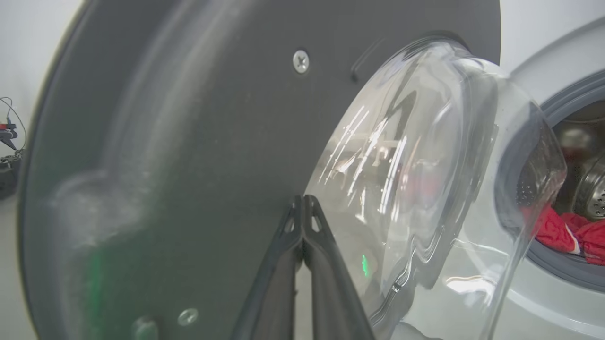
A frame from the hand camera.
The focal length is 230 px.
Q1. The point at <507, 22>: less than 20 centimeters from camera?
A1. No.

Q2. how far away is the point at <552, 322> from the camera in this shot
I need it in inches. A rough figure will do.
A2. Roughly 14 inches.

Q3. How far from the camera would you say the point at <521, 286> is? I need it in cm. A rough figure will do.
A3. Roughly 39 centimeters.

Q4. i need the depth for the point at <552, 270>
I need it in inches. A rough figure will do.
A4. Roughly 14 inches.

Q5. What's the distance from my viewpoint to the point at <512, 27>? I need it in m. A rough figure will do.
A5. Roughly 0.27 meters.

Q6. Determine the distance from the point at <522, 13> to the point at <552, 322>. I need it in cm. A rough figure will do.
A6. Roughly 48 centimeters.

